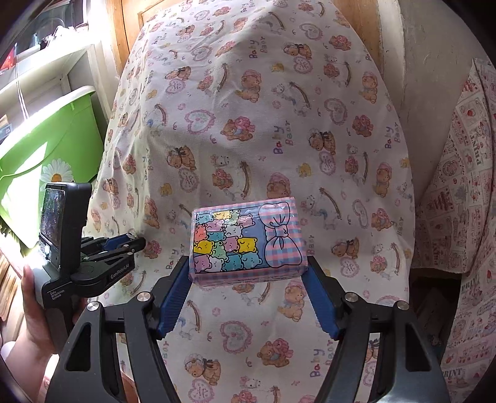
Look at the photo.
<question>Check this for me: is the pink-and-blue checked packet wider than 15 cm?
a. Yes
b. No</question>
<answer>b</answer>
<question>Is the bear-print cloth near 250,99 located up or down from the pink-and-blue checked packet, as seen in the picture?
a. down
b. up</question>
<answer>b</answer>
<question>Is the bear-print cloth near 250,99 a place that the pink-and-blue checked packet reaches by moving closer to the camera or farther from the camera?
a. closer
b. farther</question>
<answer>b</answer>
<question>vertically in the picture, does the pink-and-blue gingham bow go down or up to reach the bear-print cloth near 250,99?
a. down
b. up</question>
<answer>b</answer>
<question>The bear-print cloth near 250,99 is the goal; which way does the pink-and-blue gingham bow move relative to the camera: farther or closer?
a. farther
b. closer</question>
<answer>a</answer>
